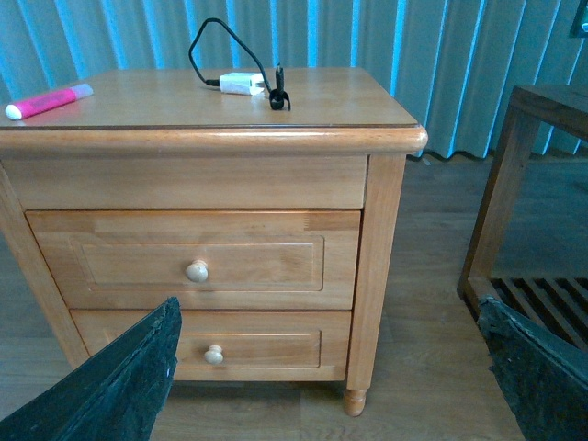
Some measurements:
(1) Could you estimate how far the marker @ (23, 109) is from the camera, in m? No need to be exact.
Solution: Roughly 0.37 m.
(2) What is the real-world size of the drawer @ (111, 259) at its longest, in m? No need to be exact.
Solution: It comes to about 0.37 m.
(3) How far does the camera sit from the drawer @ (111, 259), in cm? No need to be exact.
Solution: Estimated at 43 cm.
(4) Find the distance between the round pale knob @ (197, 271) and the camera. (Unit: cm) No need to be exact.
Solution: About 41 cm from the camera.
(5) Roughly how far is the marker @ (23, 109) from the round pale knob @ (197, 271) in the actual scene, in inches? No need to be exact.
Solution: Roughly 10 in.
